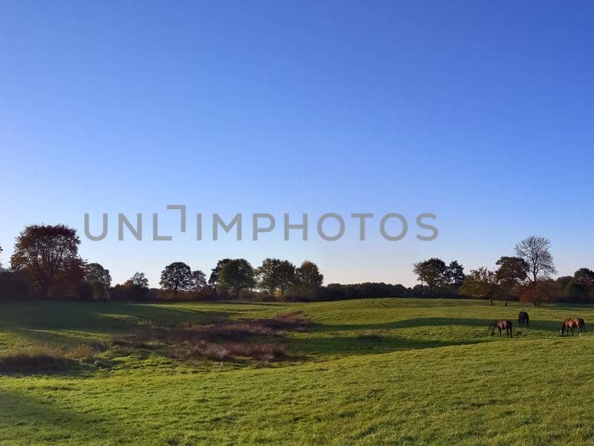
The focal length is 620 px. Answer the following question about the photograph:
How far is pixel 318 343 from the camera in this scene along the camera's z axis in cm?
4349

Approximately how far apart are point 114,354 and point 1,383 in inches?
472

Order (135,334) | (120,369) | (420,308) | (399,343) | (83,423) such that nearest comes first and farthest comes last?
(83,423), (120,369), (399,343), (135,334), (420,308)

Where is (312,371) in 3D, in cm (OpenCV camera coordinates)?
(63, 651, 2716)

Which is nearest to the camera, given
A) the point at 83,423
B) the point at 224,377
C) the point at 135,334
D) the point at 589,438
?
the point at 589,438

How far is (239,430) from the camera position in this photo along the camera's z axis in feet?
52.6

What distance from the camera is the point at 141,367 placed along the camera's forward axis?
32647 millimetres

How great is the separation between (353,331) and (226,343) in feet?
33.8

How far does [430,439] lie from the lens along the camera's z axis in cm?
1424

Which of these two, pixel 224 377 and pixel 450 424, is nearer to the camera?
pixel 450 424

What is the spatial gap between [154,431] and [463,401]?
8.69 m

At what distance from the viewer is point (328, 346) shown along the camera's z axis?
41.7m

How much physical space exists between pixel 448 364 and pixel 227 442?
45.2ft

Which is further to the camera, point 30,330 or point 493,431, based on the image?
point 30,330

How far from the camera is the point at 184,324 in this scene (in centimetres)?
5997

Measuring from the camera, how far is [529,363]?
2460cm

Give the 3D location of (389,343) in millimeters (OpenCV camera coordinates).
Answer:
(6073, 7972, 41222)

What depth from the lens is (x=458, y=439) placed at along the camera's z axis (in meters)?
14.1

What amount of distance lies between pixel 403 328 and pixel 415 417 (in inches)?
1278

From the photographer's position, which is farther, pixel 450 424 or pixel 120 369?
pixel 120 369

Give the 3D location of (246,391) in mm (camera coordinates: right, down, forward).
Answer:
(-1799, 5872, 21441)

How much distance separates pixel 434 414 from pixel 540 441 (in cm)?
337

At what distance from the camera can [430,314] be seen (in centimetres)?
5800
